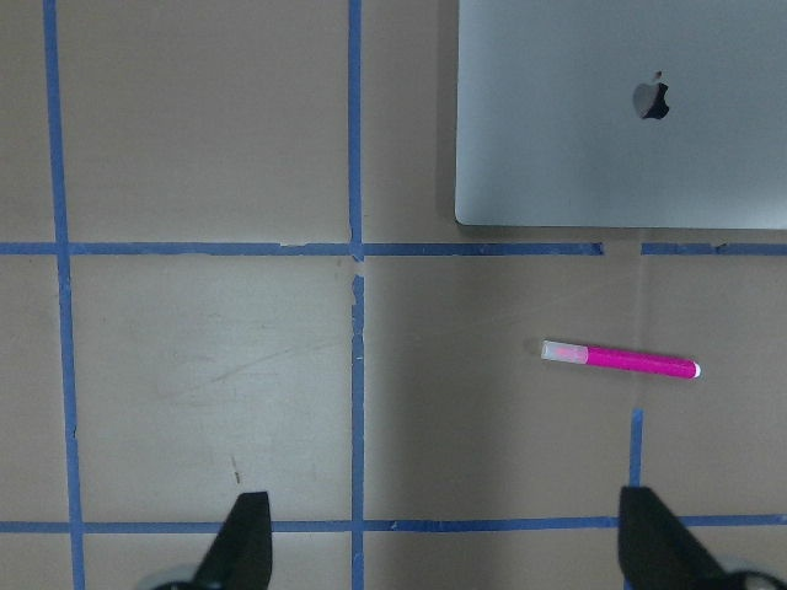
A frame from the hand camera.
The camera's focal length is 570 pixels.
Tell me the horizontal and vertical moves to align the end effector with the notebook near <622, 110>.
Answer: Jog 6.5 in right and 6.8 in up.
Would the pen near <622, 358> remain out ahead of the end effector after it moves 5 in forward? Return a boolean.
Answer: true
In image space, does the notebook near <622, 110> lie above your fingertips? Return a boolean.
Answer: True.
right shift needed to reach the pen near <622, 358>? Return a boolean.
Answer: true
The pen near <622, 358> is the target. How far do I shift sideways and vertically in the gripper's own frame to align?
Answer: It's 6.8 in right and 1.2 in down in the gripper's frame.
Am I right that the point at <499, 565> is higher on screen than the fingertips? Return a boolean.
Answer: False.
